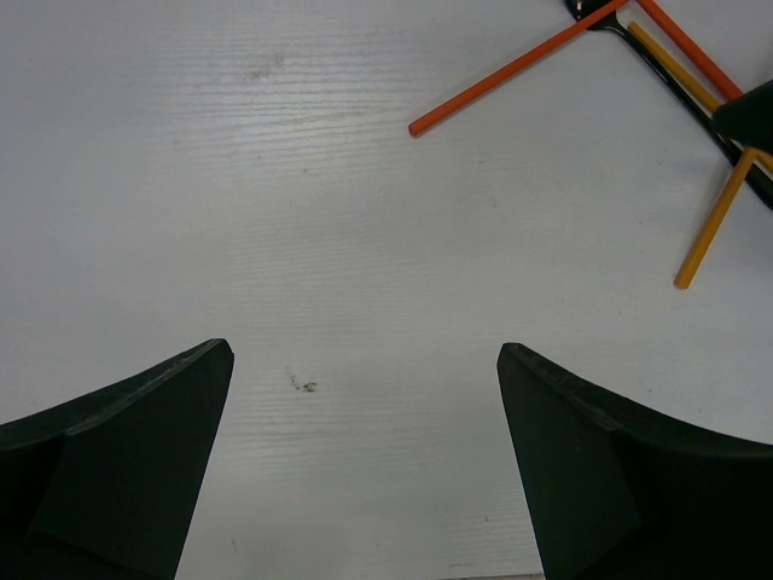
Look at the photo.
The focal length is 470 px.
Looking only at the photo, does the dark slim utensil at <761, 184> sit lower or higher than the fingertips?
higher
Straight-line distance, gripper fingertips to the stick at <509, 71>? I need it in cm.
20.0 centimetres
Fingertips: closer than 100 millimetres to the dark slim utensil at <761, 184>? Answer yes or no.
no
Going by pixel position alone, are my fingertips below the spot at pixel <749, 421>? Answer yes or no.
no
